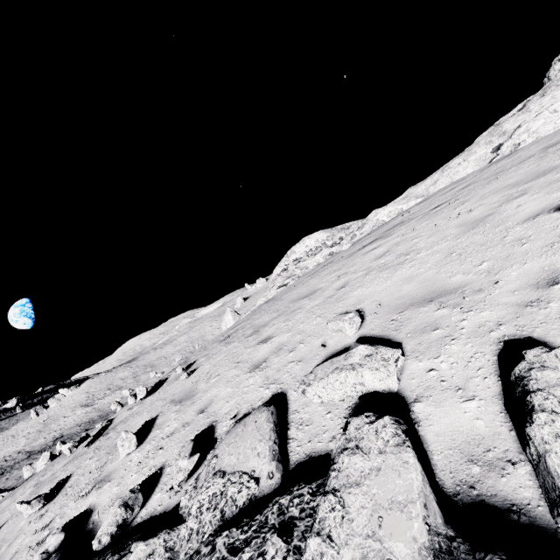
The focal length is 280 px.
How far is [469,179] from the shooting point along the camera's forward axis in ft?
31.2

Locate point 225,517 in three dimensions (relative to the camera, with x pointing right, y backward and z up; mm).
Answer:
(-528, -2701, -2292)

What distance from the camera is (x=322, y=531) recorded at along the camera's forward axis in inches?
73.5

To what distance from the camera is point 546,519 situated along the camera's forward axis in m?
1.73

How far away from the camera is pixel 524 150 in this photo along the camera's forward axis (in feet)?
28.3

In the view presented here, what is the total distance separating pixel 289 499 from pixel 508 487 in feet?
5.49

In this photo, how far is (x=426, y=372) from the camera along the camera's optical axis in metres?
3.15

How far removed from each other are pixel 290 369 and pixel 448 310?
106 inches

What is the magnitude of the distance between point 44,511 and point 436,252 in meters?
9.67

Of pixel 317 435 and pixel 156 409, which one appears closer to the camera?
pixel 317 435

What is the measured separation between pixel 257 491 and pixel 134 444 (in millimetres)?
4185

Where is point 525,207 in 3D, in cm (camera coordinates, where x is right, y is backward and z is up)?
(439, -501, 129)

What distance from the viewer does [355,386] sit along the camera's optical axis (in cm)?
326

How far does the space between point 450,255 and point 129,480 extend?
7.01 metres

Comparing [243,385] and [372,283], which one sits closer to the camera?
[243,385]

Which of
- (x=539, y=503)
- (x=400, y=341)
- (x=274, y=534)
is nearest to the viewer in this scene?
(x=539, y=503)

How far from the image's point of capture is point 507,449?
2.13 metres

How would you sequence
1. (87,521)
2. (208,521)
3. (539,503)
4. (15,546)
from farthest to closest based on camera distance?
(15,546), (87,521), (208,521), (539,503)

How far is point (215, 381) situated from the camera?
6539 mm

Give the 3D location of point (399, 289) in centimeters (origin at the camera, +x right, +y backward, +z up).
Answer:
(221, -518, -17)

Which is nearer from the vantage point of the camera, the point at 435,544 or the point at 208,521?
the point at 435,544

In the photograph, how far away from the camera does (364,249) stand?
9062mm

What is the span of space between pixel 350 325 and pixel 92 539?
499cm
